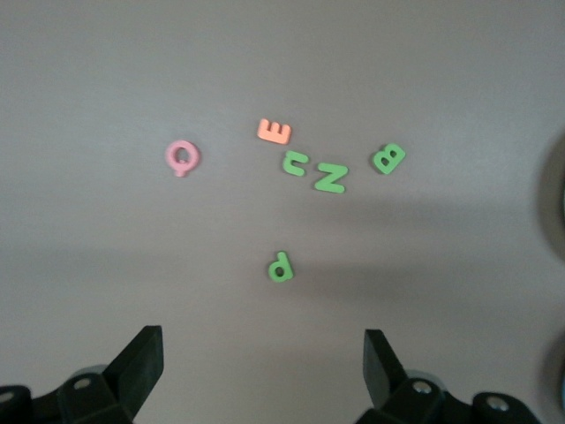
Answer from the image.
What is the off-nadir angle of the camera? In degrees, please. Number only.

7

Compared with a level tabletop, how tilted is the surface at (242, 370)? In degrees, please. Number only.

0

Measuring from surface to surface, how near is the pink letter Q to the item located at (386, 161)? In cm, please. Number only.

19

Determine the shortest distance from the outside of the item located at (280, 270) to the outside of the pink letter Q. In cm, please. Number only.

13

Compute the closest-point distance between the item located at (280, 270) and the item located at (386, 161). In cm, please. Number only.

14

